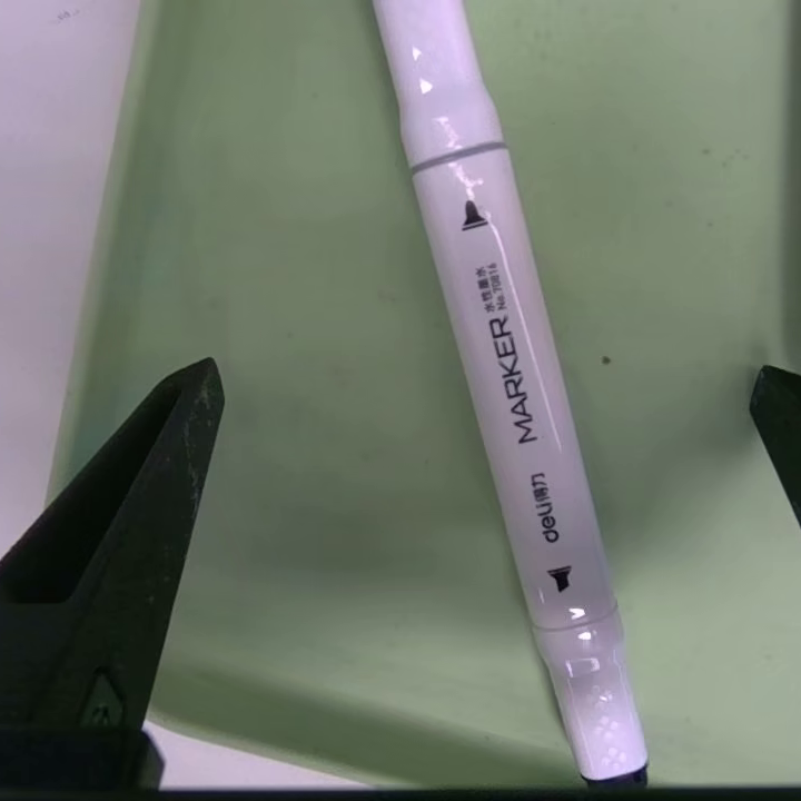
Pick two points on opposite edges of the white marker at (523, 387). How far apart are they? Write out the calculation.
Actual span ≈ 1.5 cm
Endpoints: (473, 401), (560, 378)
Span in pixels = √((560 - 473)² + (401 - 378)²) = 90 px
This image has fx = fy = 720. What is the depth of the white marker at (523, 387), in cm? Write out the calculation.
Depth = focal length × actual span / span in pixels = 720 × 1.5 / 90 = 12.0 cm
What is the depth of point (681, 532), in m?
0.14
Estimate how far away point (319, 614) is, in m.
0.14
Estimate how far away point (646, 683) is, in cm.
14.1
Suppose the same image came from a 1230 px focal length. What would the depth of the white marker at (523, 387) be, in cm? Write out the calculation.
Depth = focal length × actual span / span in pixels = 1230 × 1.5 / 90 = 20.5 cm
